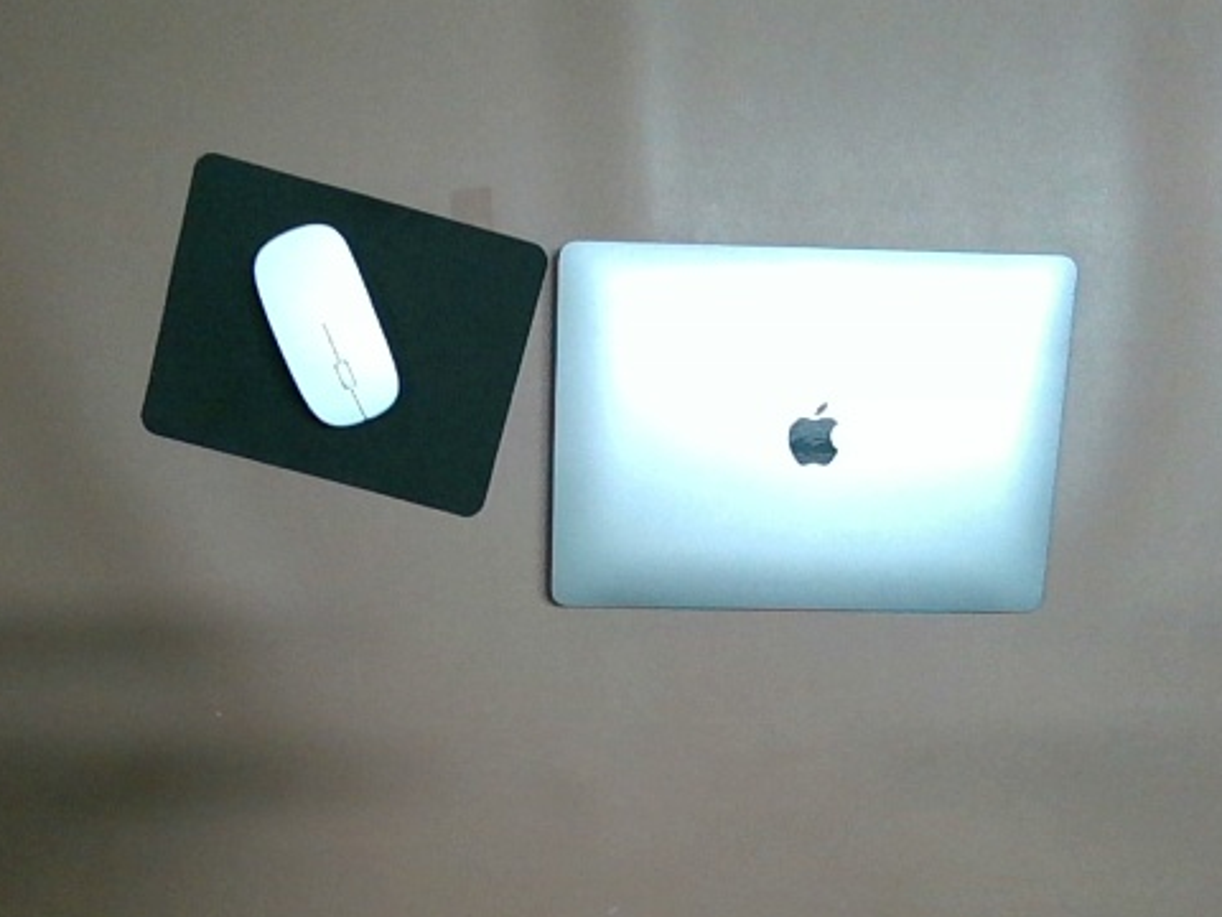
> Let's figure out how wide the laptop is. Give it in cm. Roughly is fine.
21 centimeters
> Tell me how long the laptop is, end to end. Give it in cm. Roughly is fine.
30 centimeters
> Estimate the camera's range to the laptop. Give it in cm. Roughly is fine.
58 centimeters
